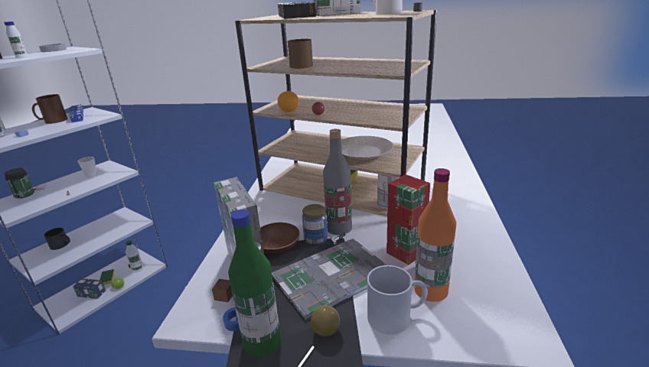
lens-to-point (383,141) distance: 129.2 centimeters
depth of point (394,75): 99.4 centimeters
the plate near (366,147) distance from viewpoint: 129.4 centimeters
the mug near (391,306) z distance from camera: 74.8 centimeters
